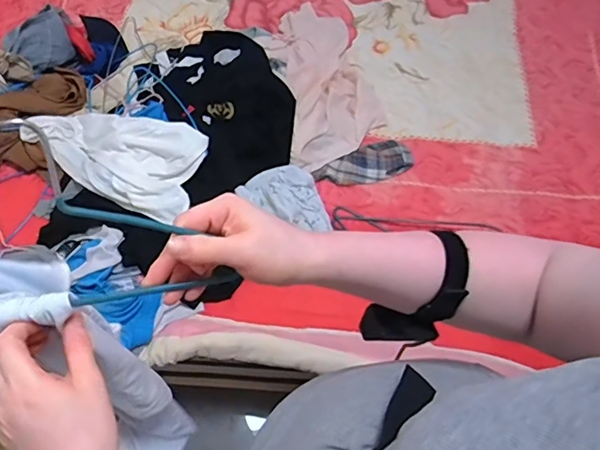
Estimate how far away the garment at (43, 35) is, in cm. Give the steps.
Endpoints: (6, 52), (64, 12)
Real span: about 17.9 cm
Apparent span = sqrt((64 - 6)^2 + (52 - 12)^2) = 70 px
Focal length: about 500 px
Distance from the camera = focal length * real span / apparent span = 500 * 17.9 / 70 = 127.9 cm
